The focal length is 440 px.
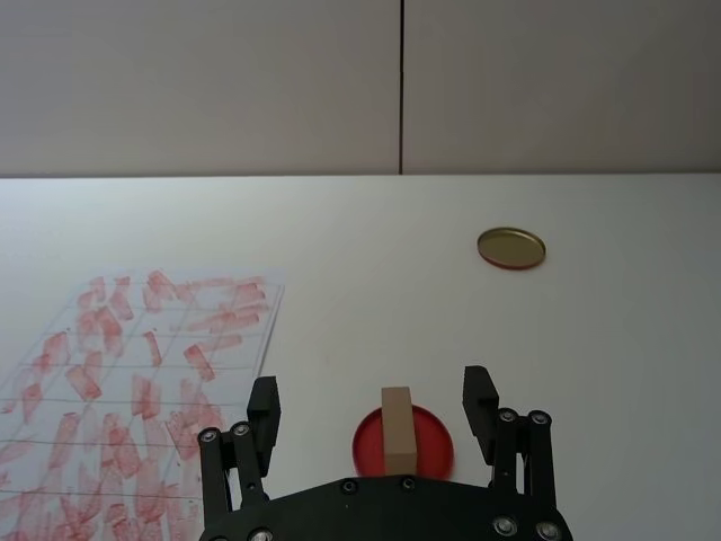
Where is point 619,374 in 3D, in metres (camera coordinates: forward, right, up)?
(0.352, 0.205, -0.084)

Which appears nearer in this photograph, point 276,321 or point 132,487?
point 132,487

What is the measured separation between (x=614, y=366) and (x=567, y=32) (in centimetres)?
36.9

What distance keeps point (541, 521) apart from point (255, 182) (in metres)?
0.54

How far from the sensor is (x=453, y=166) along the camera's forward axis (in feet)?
1.91

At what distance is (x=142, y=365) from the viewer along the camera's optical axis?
0.36 meters

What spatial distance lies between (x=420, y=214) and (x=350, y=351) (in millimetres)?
203

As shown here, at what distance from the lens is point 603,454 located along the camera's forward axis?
11.77 inches

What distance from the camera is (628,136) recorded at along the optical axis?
549 millimetres

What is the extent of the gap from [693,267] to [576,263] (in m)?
0.12

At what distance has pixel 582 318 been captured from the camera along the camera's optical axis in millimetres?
399

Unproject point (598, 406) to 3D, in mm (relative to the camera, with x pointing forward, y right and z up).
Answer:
(330, 177, -102)

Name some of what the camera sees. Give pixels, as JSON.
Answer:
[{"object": "stamp", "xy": [395, 428]}]

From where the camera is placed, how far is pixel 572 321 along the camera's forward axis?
39.7cm

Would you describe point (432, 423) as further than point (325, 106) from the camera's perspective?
No

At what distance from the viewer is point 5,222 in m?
0.52

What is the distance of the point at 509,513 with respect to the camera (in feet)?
0.33
